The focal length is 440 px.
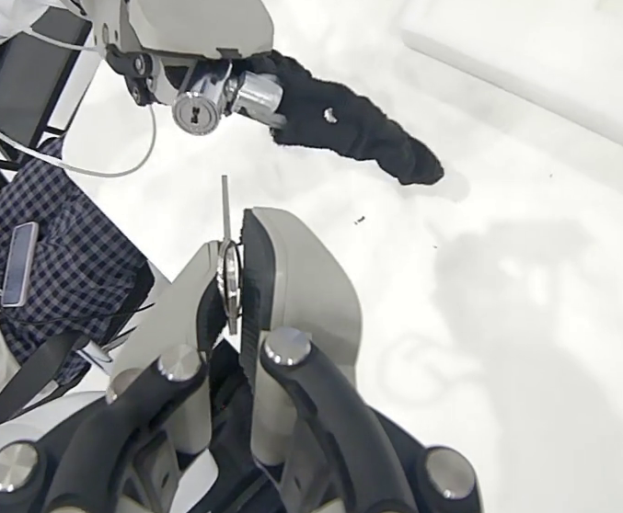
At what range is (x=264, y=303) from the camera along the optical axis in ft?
0.326

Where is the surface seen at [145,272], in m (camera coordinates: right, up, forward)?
(-0.298, -0.029, 0.754)

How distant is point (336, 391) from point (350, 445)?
10 mm

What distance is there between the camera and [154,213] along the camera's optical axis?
0.578m

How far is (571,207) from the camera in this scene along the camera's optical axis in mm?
402

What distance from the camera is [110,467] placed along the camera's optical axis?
64 millimetres

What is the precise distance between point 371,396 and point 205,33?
39.6cm

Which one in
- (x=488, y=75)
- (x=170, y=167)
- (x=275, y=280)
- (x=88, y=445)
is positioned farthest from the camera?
(x=170, y=167)

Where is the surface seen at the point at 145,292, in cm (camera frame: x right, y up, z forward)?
(-31.1, -6.8, 78.7)

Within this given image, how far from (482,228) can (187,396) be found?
1.299ft

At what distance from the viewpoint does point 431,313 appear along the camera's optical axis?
446 millimetres

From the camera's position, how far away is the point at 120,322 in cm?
78.8

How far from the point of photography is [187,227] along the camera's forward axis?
1.829ft

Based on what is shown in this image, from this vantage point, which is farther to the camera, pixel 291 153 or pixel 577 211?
pixel 291 153

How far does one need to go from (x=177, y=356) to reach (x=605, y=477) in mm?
440

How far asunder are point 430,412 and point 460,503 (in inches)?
15.85

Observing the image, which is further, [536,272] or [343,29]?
[343,29]

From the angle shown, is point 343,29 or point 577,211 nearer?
point 577,211

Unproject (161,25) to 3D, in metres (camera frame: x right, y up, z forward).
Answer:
(-0.057, 0.089, 0.157)

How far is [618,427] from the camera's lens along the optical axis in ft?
1.272

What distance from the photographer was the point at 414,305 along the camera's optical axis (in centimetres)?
45.2

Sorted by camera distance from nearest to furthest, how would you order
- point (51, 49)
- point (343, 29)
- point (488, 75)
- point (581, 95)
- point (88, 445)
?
point (88, 445)
point (581, 95)
point (488, 75)
point (343, 29)
point (51, 49)
